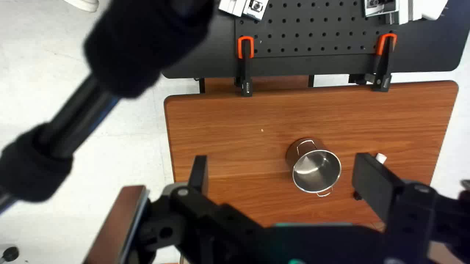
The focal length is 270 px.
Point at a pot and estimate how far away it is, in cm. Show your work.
Location: (317, 172)
Edge pixels: (290, 145), (332, 186)
Apparent size = sqrt((332 - 290)**2 + (186 - 145)**2) = 59 px
True size ~ 11.7 cm
Distance from the camera = focal length * true size / apparent size = 270 * 11.7 / 59 = 53.5 cm
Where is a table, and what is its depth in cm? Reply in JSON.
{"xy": [238, 121], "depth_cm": 54.6}
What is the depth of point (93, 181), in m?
1.47
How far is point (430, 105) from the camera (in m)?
0.57
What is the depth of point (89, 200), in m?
1.52
